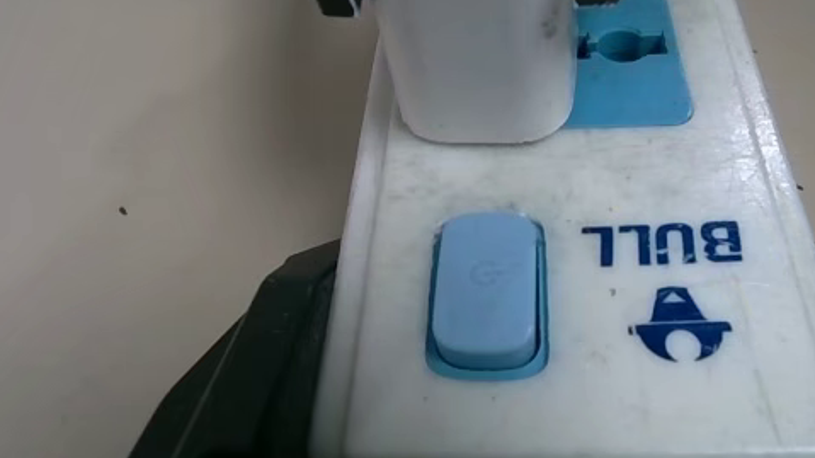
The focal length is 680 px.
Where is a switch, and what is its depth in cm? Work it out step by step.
Pixel: (484, 312)
Opposite edges: (433, 290), (539, 292)
Size in pixels = sqrt((539 - 433)^2 + (292 - 290)^2) = 106 px
Real size: about 1.1 cm
Depth = focal length * real size / size in pixels = 680 * 1.1 / 106 = 7.1 cm
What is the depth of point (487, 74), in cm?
7.9
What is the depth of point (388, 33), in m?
0.080
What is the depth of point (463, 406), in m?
0.068
